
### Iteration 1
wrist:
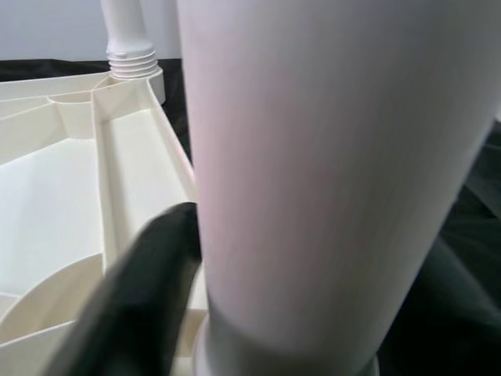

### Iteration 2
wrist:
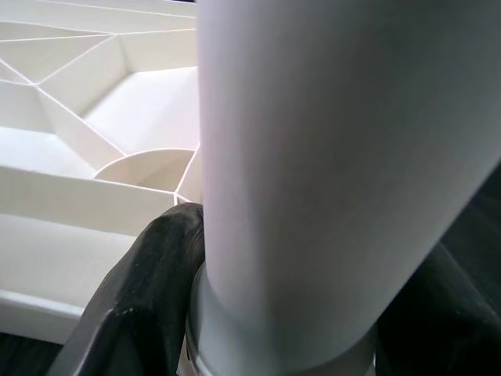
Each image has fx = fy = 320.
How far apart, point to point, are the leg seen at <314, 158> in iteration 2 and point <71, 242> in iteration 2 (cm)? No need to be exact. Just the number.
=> 15
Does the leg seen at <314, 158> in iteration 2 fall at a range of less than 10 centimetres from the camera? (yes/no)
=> yes
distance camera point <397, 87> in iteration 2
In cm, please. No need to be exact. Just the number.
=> 4
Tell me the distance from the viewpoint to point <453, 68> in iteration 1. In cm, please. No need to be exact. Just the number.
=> 4
